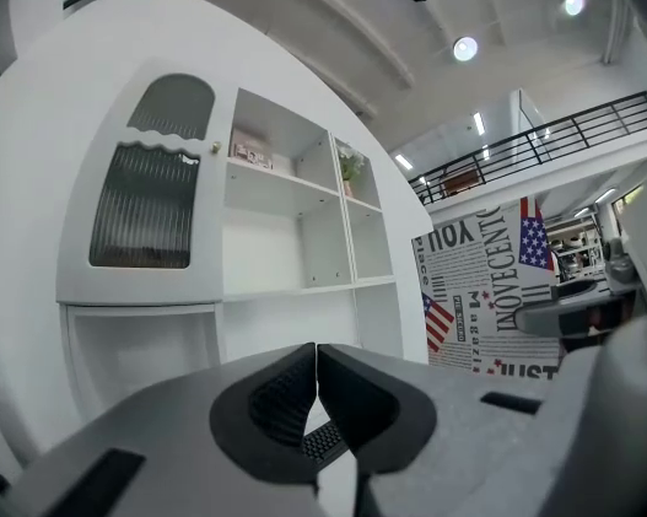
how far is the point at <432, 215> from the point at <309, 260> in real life That's roughly 164.0 inches.
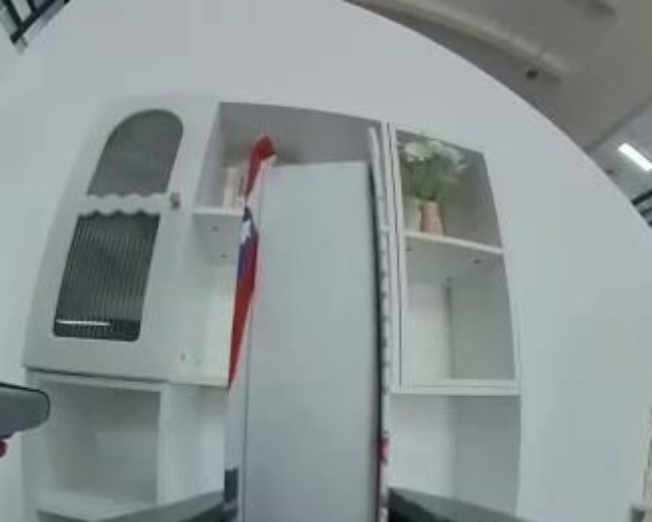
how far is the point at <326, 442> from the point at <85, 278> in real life That's roughly 23.3 inches.
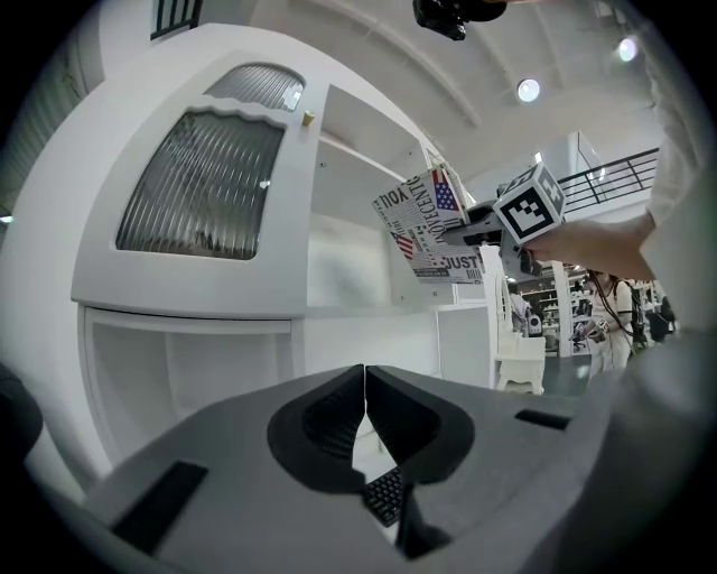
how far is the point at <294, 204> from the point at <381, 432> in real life That's roughly 9.8 inches.
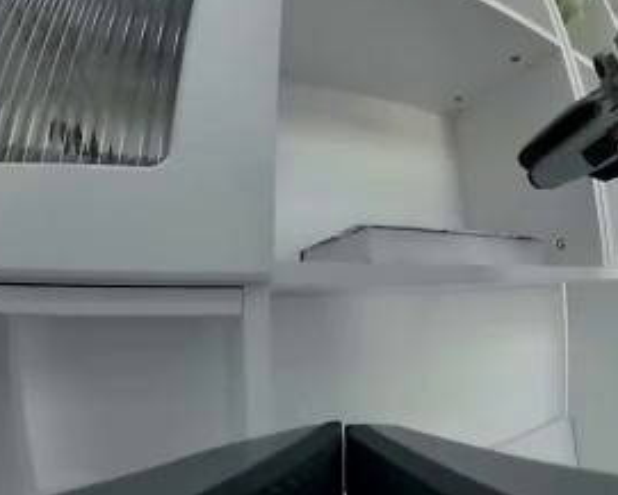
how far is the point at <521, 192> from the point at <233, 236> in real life That's roughly 17.1 inches.
